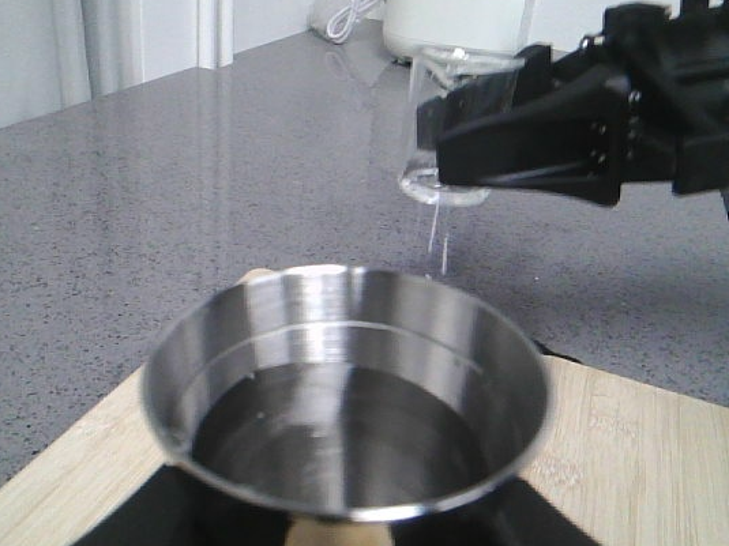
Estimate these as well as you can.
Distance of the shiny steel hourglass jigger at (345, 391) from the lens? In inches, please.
5.0 in.
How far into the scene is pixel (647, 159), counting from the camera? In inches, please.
10.4 in.
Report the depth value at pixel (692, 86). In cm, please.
28.1 cm.
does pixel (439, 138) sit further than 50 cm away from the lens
No.
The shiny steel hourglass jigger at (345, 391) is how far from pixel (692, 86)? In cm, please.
22.9 cm.
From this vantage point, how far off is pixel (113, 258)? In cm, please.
42.9 cm.
